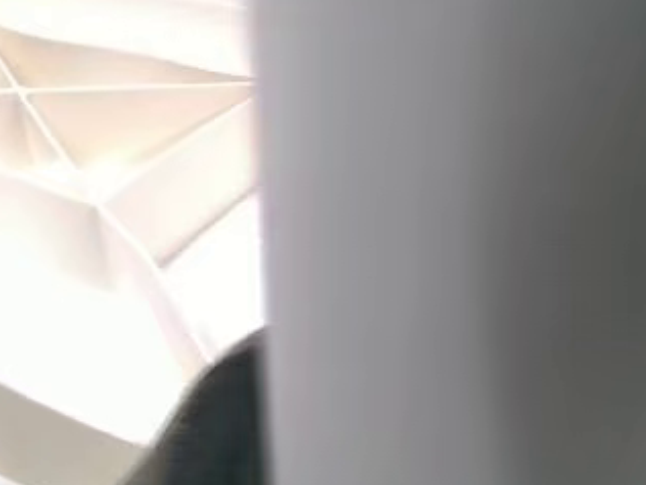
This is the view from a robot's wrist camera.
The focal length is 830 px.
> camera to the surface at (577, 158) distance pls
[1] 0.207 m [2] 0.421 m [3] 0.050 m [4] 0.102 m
3
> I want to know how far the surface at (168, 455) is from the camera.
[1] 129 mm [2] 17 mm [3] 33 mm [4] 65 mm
4
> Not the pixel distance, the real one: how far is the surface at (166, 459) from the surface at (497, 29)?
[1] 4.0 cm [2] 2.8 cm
1
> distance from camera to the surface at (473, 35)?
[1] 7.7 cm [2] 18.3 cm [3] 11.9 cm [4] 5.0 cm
4
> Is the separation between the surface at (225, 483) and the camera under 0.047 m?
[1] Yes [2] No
2
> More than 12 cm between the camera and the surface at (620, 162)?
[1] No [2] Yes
1
